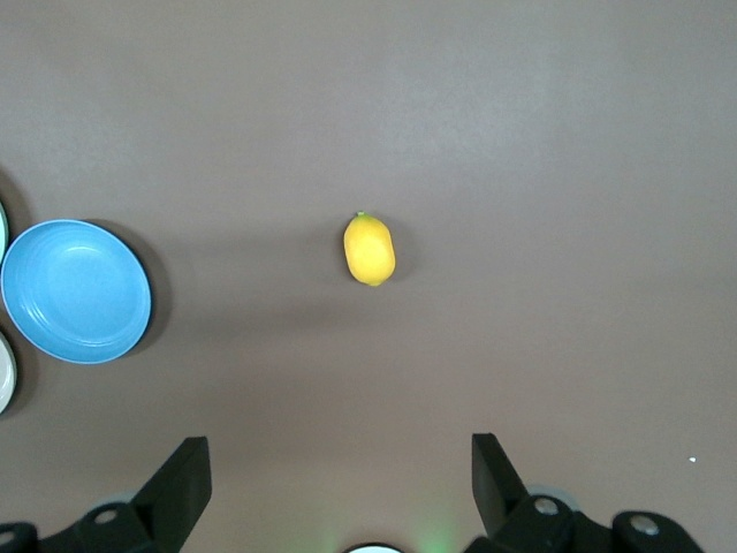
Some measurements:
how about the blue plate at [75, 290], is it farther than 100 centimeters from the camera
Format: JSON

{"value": false}

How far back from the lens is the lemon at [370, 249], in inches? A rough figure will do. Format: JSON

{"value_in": 20}

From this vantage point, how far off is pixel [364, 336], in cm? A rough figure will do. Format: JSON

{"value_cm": 61}

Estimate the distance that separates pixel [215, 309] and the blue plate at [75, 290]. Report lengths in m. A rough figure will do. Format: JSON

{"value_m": 0.19}

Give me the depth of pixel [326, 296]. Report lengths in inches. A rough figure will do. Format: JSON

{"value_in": 24}

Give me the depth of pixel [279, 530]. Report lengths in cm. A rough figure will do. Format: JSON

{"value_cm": 69}

